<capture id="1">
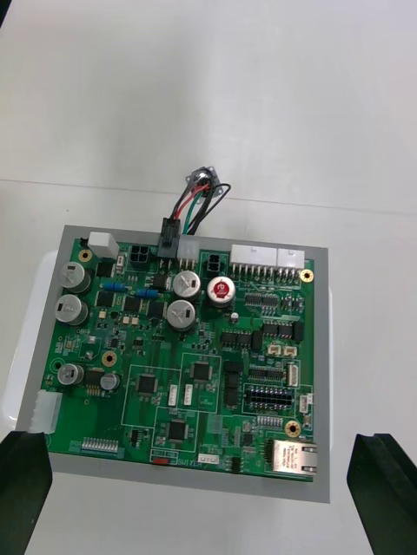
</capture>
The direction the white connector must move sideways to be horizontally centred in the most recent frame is right.
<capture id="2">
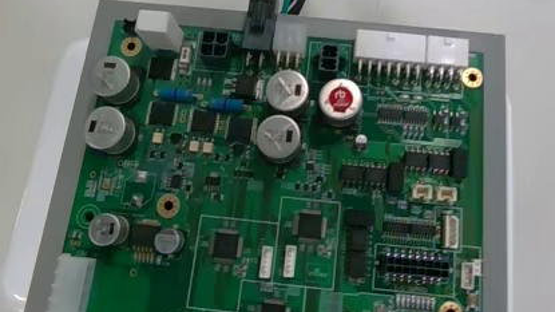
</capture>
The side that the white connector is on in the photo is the left.
